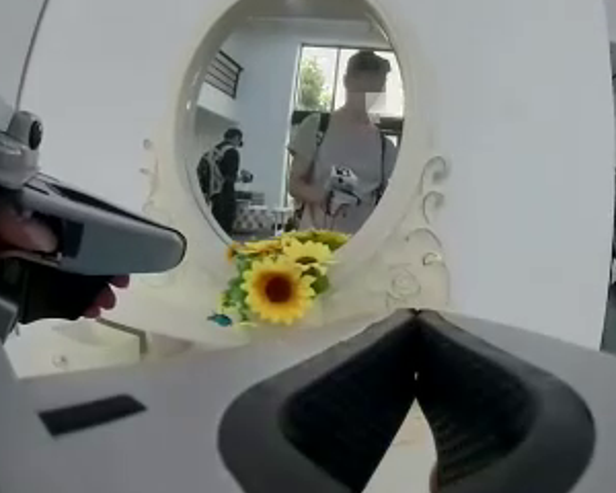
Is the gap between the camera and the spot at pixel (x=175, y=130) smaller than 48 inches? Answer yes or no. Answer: Yes.
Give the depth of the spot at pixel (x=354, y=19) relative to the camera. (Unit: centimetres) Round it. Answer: 51 centimetres.
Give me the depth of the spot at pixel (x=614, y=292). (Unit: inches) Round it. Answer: 103 inches.
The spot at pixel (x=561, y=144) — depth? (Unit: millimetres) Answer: 428 millimetres.
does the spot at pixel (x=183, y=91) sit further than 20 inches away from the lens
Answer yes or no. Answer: Yes.
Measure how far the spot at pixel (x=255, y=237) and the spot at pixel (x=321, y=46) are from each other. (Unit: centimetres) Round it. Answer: 41 centimetres.
